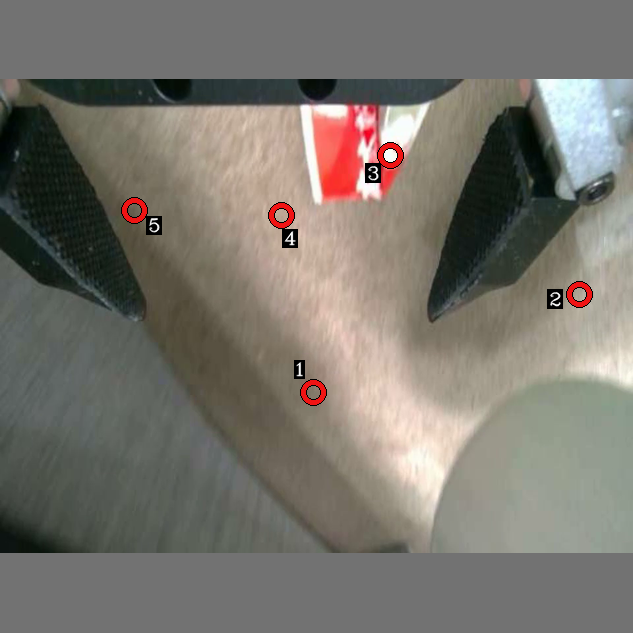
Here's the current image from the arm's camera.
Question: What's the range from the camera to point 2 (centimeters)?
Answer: 32.4

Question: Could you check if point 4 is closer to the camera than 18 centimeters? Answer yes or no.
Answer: no

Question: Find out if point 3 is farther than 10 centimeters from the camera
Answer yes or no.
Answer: yes

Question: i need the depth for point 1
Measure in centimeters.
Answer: 38.4

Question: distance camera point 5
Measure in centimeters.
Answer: 27.8

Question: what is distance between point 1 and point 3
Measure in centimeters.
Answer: 22.2

